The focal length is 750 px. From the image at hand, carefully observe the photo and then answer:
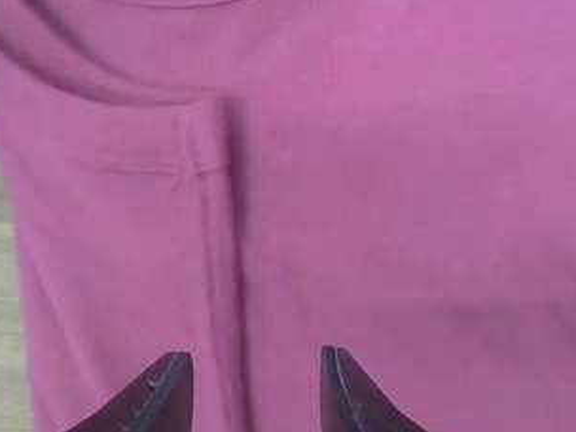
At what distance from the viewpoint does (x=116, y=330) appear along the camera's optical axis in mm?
251

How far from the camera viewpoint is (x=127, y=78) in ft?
0.803

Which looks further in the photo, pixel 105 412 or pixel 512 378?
pixel 512 378

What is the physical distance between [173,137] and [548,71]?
11.3 centimetres

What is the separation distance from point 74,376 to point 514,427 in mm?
147

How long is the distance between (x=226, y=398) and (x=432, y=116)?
10.9 cm

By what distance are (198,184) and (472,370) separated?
10.0 cm

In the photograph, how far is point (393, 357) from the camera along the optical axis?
8.64 inches

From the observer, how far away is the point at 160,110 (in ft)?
0.789

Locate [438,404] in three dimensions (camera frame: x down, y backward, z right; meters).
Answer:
(0.055, -0.216, 0.044)

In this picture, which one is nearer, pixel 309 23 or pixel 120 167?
pixel 309 23

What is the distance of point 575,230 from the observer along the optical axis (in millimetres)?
201

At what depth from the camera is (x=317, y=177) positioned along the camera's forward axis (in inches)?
8.85

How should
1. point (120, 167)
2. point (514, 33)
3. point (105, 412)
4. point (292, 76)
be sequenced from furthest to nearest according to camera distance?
1. point (120, 167)
2. point (292, 76)
3. point (514, 33)
4. point (105, 412)

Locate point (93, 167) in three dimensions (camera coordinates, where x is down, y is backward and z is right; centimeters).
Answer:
(-1.6, -25.0, -6.5)

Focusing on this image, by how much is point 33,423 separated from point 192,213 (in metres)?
0.102

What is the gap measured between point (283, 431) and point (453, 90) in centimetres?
11.5

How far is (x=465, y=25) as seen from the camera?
0.208 meters

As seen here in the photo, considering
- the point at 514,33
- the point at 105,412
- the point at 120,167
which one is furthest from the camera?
the point at 120,167

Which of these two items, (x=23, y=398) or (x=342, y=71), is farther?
(x=23, y=398)

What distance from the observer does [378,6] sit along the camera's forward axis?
0.216 meters

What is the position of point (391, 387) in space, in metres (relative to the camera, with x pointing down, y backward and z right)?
(0.051, -0.220, 0.031)

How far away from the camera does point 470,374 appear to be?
212mm
